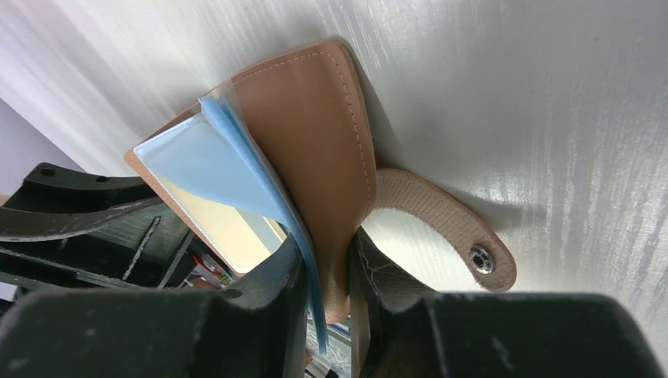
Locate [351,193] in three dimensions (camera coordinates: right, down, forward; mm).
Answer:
(6, 1, 113)

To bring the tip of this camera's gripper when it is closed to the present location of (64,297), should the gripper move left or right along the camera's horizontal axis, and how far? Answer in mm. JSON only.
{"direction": "left", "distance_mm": 25}

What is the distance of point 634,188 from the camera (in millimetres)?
77

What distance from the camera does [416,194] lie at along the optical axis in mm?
119

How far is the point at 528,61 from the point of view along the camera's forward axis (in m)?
0.069

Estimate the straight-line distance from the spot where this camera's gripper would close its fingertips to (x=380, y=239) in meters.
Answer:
0.031

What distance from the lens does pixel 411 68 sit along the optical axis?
86 millimetres

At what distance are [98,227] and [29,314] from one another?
200 mm

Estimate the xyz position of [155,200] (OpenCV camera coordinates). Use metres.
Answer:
(-0.108, 0.006, 0.206)

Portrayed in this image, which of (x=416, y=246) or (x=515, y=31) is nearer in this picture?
(x=515, y=31)

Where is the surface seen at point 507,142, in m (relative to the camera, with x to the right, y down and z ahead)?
(0.045, -0.012, 0.087)

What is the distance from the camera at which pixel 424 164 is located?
0.362ft

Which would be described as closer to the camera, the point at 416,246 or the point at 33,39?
the point at 416,246

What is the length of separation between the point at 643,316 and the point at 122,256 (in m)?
0.261

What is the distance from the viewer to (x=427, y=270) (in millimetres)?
166

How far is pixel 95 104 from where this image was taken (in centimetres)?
27.4

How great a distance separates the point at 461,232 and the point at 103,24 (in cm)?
18.6

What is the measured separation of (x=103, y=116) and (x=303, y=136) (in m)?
0.266

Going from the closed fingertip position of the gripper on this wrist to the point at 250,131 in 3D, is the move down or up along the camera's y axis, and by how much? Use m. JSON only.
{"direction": "up", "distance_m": 0.036}

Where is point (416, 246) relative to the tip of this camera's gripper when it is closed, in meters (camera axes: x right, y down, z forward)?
(0.040, 0.009, 0.006)

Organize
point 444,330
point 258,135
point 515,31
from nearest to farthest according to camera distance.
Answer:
point 444,330 → point 515,31 → point 258,135

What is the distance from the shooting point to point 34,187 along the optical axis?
0.218 m

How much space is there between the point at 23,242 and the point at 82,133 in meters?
0.255

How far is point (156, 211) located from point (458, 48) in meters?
0.194

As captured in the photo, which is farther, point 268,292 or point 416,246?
point 416,246

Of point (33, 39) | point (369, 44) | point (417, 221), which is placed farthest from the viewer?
point (33, 39)

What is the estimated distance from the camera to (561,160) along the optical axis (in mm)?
82
